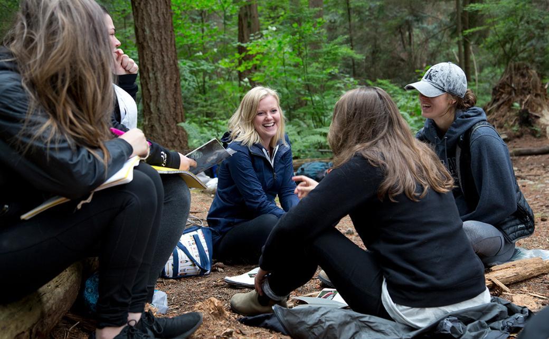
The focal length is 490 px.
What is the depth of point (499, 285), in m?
3.141
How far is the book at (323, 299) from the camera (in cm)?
287.9
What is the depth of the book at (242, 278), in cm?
333.2
